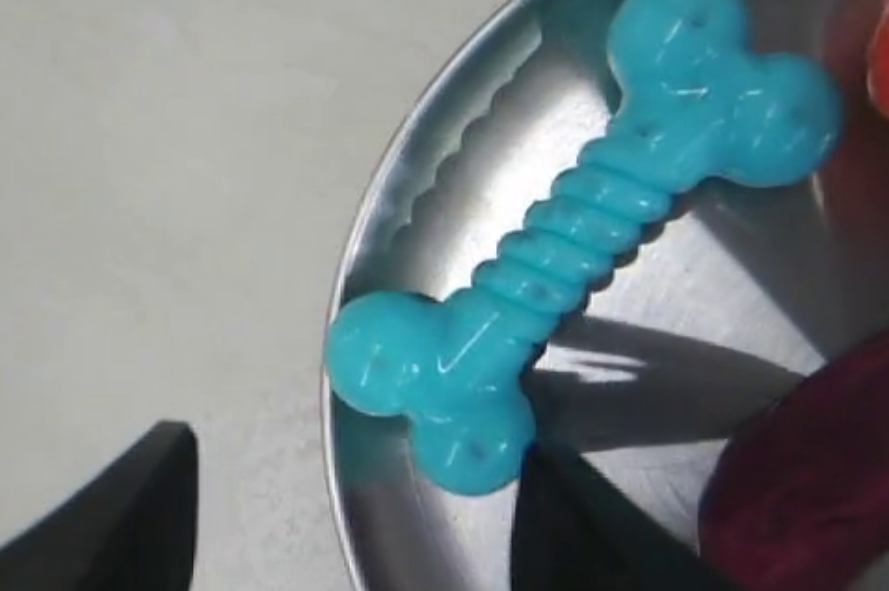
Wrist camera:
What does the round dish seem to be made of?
Shiny metal
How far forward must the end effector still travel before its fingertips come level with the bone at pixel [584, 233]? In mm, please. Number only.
102
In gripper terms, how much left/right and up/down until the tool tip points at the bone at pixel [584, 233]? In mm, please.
57 to the right, 6 up
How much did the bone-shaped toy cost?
Can't tell from the photo
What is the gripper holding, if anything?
Nothing; its fingers are open
